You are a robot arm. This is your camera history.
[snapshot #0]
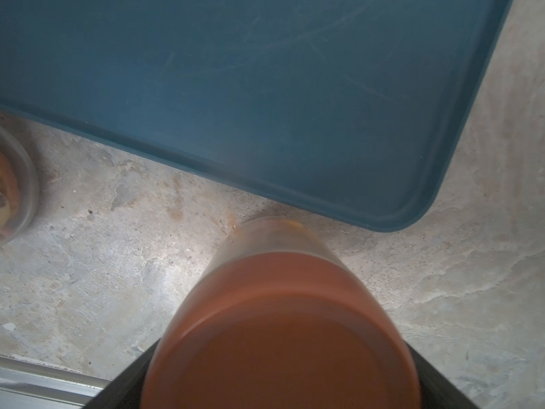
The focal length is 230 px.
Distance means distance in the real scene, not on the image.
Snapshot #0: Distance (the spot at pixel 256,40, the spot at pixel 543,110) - 0.210 m
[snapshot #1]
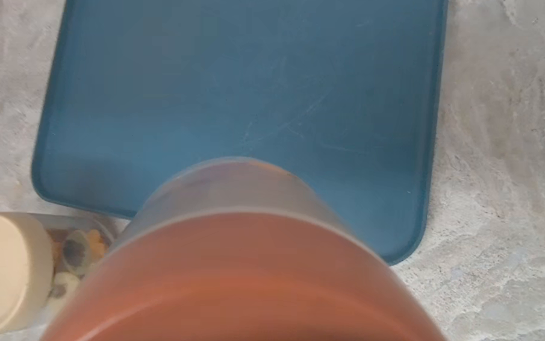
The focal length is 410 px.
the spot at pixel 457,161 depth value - 0.318 m
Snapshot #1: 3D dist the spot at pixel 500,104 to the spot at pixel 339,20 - 0.139 m
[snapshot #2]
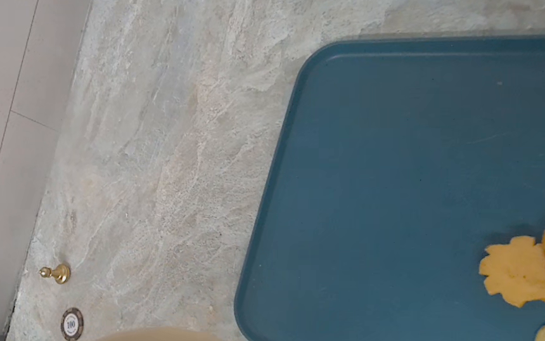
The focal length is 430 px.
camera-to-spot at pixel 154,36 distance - 0.549 m
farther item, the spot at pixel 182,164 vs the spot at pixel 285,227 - The spot at pixel 182,164
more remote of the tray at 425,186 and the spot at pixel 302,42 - The spot at pixel 302,42
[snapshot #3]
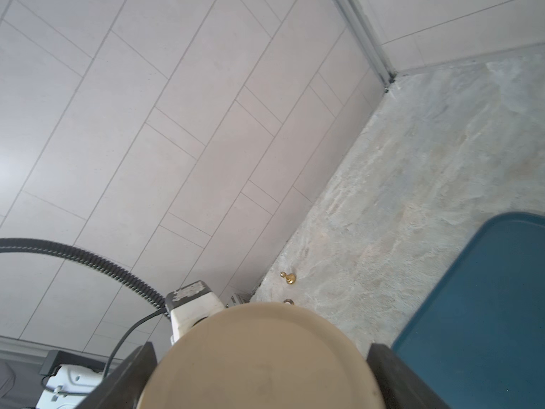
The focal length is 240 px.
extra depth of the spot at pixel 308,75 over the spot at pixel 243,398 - 0.570 m
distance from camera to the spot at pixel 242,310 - 0.089 m
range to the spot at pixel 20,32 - 0.402 m
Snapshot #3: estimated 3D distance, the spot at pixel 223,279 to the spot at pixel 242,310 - 0.639 m
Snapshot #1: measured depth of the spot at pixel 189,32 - 0.388 m
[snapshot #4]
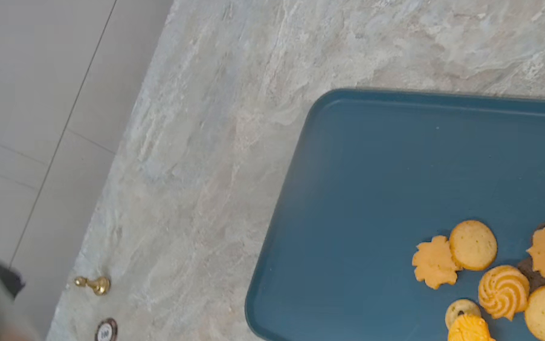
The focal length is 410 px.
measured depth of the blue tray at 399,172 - 0.402 m
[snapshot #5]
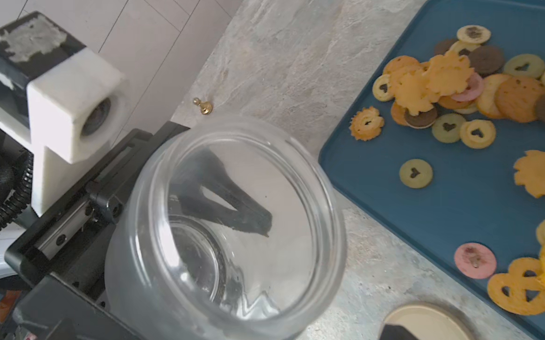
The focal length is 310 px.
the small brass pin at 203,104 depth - 0.595 m
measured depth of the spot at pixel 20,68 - 0.100 m
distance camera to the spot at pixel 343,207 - 0.419 m
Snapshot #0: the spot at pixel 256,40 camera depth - 0.150 m
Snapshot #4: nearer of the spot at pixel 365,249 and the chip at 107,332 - The spot at pixel 365,249
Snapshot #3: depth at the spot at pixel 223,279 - 0.689 m
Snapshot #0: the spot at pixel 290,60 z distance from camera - 0.152 m
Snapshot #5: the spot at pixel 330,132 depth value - 0.454 m
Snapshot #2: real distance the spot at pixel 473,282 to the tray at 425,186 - 0.075 m
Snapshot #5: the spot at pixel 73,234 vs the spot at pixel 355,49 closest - The spot at pixel 73,234
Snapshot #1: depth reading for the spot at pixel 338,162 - 0.336 m
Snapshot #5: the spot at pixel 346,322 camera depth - 0.380 m
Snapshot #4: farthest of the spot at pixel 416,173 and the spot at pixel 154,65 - The spot at pixel 154,65
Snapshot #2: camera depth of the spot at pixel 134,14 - 0.574 m
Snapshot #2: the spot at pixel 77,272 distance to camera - 0.513 m
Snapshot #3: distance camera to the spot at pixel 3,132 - 0.419 m
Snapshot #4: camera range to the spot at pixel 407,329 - 0.335 m
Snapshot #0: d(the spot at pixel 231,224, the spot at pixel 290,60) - 0.109 m
